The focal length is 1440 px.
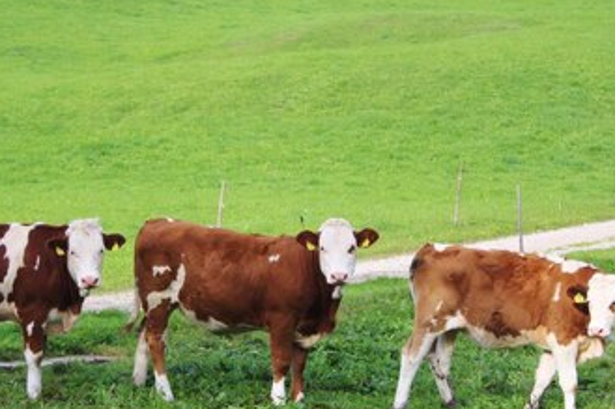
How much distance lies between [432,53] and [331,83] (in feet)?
23.9

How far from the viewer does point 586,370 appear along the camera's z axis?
64.6 feet

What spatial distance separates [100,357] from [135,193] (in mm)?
22475

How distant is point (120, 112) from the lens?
175ft

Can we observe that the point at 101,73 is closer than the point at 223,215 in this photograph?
No

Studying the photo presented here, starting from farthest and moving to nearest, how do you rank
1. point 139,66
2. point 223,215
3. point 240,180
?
1. point 139,66
2. point 240,180
3. point 223,215

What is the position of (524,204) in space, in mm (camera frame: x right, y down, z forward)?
(6257, -2, 41939)

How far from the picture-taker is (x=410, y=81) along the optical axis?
57.3 m

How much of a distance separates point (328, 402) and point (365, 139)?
3346 cm

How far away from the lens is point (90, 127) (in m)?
51.4

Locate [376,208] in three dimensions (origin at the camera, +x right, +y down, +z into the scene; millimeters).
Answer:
(1927, 104, 40327)

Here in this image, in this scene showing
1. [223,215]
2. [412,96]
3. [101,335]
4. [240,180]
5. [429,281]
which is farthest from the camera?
[412,96]

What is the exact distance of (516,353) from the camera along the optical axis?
21646 mm

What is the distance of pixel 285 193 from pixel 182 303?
2509 centimetres

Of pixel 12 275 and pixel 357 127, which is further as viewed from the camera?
pixel 357 127

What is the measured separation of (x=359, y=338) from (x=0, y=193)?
75.9ft

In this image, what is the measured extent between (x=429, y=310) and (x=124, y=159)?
104 feet

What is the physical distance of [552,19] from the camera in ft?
256

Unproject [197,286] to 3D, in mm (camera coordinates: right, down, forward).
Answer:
(-1337, 997, 17419)

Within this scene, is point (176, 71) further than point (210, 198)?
Yes

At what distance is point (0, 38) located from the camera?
74.9 meters

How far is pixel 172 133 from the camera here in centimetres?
5044

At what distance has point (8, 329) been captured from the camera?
22431 mm
